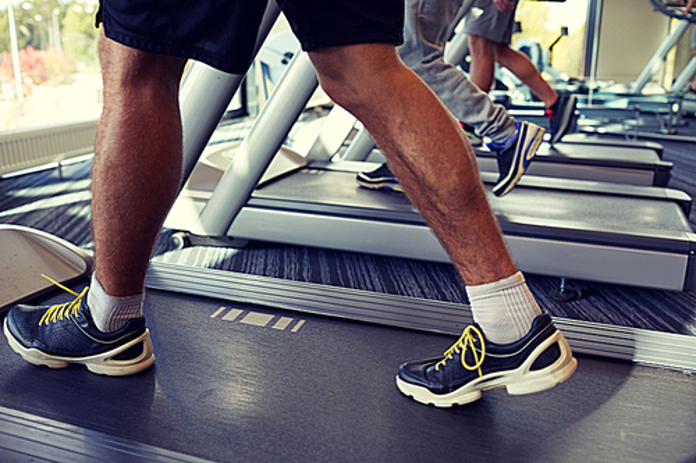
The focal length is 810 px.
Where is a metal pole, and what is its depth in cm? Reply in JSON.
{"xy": [259, 146], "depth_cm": 235.1}
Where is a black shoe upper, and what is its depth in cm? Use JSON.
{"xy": [490, 363], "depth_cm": 129.1}
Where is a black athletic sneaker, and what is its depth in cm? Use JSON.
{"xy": [490, 367], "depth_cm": 129.1}
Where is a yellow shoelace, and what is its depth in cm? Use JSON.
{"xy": [464, 346], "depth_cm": 132.0}
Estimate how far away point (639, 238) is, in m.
1.970
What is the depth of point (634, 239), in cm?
197.3
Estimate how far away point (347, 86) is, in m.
1.254
